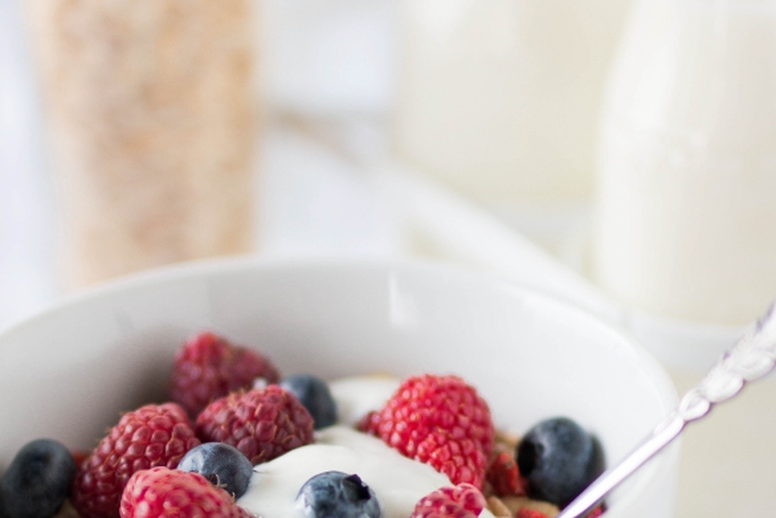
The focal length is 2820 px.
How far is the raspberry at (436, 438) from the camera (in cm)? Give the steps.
Edge pixels: (367, 415), (483, 484)
Actual size ≈ 2.6 cm
Size in the image = √((483 - 367)² + (484 - 415)²) = 135 px
Distance = focal length × actual size / size in the image = 2820 × 2.6 / 135 = 54.3 cm
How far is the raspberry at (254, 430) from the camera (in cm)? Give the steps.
Edge pixels: (202, 441), (297, 399)
Actual size ≈ 2.0 cm
Size in the image = √((297 - 202)² + (441 - 399)²) = 104 px
Distance = focal length × actual size / size in the image = 2820 × 2.0 / 104 = 54.2 cm
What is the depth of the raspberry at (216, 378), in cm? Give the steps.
Edge pixels: (172, 399), (266, 357)
Actual size ≈ 2.1 cm
Size in the image = √((266 - 172)² + (399 - 357)²) = 103 px
Distance = focal length × actual size / size in the image = 2820 × 2.1 / 103 = 57.5 cm
